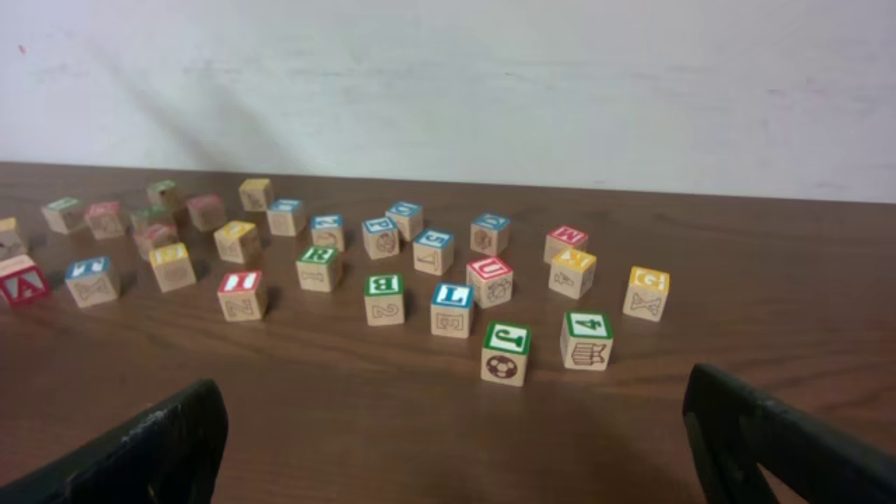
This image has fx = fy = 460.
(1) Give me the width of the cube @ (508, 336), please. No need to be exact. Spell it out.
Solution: twenty-nine millimetres
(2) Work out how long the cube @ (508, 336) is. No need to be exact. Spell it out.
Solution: forty-two millimetres
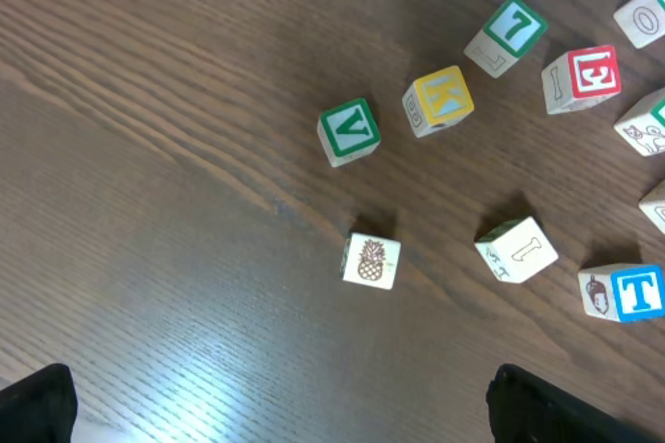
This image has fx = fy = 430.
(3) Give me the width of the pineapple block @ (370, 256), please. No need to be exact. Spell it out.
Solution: thirty-one millimetres
